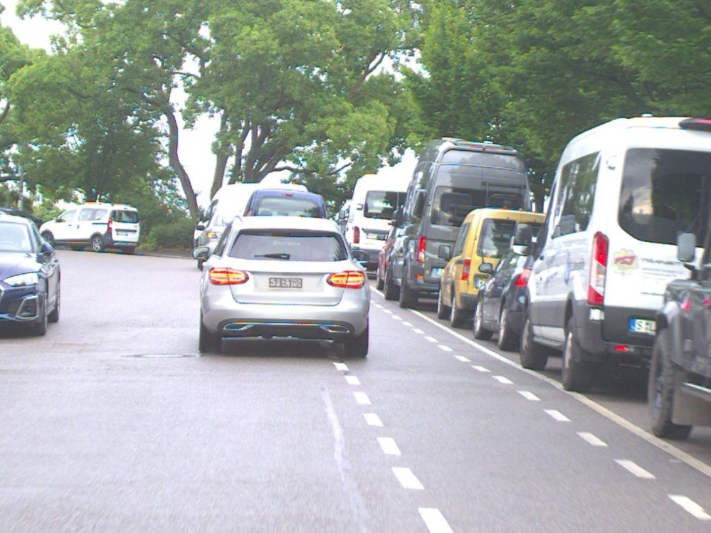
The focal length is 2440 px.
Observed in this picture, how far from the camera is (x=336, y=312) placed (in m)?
24.3

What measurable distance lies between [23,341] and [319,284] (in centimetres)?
455

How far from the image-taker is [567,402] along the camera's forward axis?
21.1 m

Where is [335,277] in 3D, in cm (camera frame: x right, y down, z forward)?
(-20, 10, 2441)

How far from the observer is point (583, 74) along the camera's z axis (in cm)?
3089

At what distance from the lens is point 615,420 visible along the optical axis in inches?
755

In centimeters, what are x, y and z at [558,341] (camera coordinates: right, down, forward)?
(209, 77, 2514)

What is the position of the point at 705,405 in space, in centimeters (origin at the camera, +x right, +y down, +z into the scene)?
(247, 97, 1718)

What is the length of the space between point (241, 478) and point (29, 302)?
14701 millimetres

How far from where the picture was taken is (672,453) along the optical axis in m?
16.6

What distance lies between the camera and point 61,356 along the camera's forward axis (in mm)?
24225

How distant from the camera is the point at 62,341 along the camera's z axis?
27.1 meters

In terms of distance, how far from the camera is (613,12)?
24.5 metres

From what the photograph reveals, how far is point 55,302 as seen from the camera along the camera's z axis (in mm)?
28032

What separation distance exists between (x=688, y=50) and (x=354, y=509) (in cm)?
1165
